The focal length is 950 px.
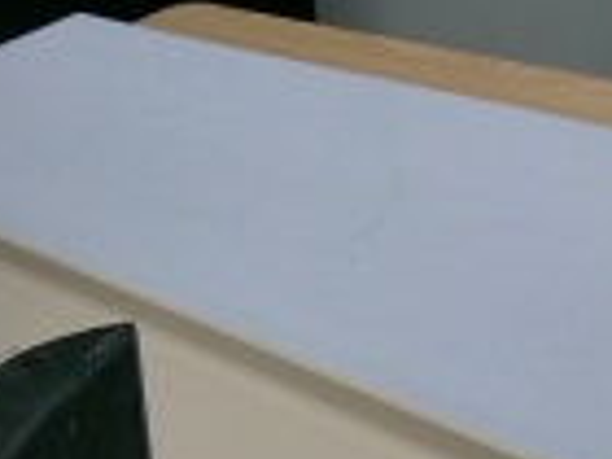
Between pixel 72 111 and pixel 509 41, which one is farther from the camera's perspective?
pixel 509 41

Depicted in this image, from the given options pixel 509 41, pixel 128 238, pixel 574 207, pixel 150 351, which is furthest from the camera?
pixel 509 41

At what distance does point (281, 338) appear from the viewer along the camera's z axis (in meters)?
0.361

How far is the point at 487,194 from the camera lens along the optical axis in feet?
1.410

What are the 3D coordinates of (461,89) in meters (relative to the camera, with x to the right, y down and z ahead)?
(0.094, -0.084, 0.572)

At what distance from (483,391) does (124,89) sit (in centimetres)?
35.1

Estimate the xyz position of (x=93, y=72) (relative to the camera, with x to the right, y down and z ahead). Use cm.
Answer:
(-12.7, -9.6, 63.1)

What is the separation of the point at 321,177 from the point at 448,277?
0.111 meters

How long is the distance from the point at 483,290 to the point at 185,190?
0.561 feet

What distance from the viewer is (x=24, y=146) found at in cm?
54.5

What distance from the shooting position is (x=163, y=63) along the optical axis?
626 millimetres

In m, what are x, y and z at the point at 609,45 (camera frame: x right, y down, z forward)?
(0.491, -0.298, 1.503)

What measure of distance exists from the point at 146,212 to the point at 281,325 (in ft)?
0.406

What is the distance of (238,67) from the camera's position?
605 millimetres

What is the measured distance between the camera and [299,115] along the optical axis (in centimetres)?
53.0

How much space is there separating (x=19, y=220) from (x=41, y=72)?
0.641 feet

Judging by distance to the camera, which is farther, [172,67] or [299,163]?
[172,67]

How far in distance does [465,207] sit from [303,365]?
0.131 m

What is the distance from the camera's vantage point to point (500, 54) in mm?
1643

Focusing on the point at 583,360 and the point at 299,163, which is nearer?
the point at 583,360

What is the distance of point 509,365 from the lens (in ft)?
1.072

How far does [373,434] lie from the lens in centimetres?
30.5

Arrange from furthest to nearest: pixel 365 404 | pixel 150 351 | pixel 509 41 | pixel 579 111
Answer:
pixel 509 41
pixel 579 111
pixel 150 351
pixel 365 404
